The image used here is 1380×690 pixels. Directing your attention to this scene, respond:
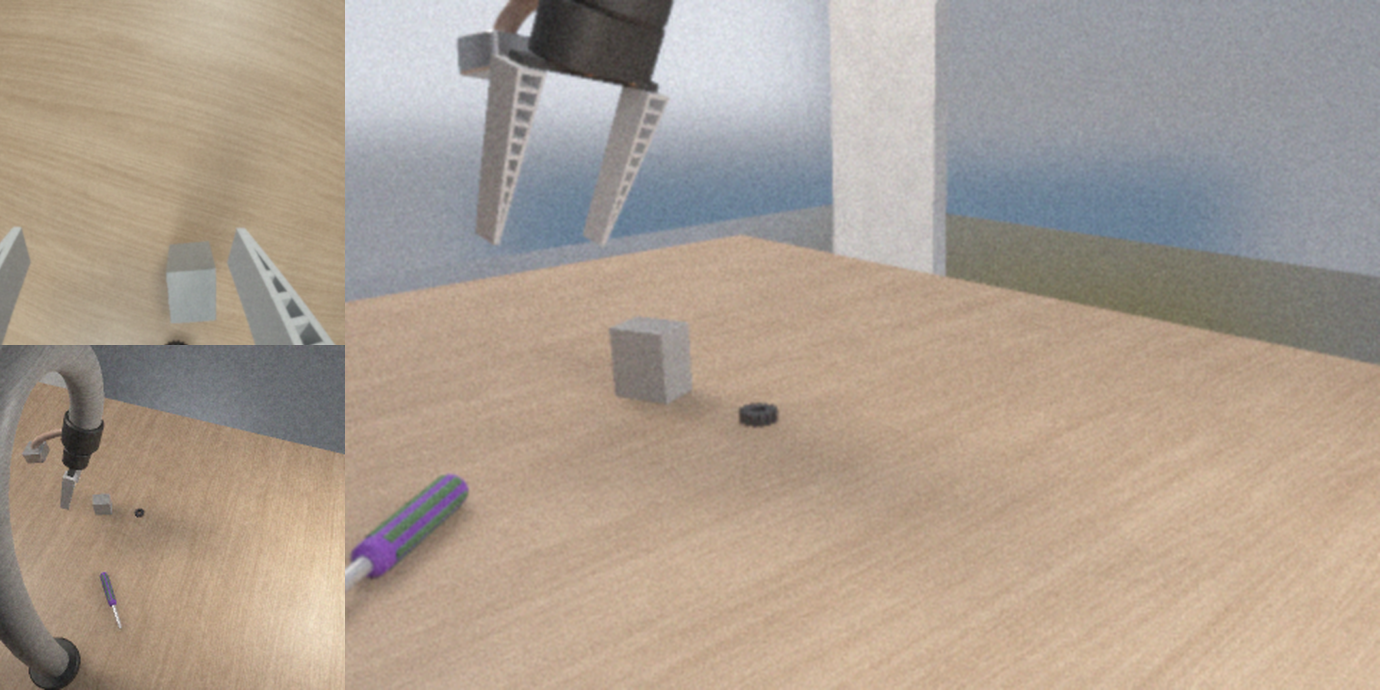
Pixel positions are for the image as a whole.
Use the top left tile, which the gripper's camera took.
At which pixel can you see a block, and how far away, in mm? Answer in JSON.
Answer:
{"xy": [191, 283], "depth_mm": 155}

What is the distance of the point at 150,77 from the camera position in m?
0.185

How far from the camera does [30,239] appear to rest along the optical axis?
0.663ft

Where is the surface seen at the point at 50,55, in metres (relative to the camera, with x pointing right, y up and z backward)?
(-0.091, 0.091, -0.183)

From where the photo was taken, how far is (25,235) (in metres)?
0.202

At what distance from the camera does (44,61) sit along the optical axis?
7.25 inches

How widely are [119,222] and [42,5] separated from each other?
187 millimetres

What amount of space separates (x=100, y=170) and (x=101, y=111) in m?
0.042

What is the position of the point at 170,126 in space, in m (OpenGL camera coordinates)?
(-0.002, 0.032, -0.188)

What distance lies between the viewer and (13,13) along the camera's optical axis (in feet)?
0.586

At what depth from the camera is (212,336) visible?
0.684ft

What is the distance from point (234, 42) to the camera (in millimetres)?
180

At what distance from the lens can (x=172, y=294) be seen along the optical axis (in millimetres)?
156
